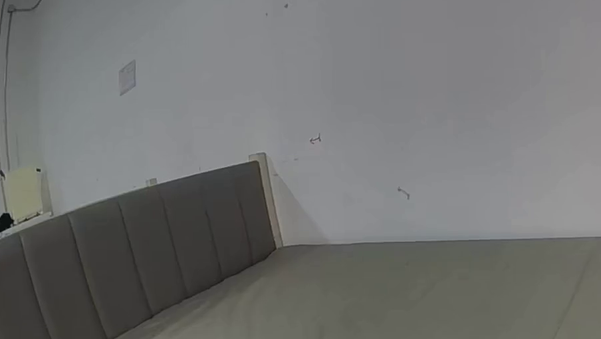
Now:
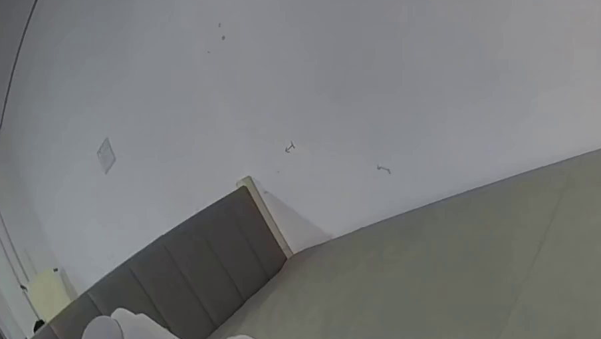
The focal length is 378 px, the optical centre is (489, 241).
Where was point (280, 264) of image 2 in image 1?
[268, 252]
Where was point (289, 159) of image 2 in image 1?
[311, 150]
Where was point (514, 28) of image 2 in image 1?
[575, 97]
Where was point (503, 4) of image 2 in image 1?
[572, 71]
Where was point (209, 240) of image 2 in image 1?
[207, 204]
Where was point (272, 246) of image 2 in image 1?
[265, 230]
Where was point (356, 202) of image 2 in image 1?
[365, 215]
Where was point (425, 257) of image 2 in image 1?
[435, 298]
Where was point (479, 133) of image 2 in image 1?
[510, 187]
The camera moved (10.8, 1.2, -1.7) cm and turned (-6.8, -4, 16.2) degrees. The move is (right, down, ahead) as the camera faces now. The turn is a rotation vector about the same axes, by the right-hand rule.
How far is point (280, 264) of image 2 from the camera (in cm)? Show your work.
Match in image 1: (268, 252)
Lens distortion: too large to triangulate
Depth ≈ 139.6 cm
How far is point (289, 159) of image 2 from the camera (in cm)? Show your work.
Match in image 1: (311, 150)
Lens distortion: too large to triangulate
Depth ≈ 130.4 cm
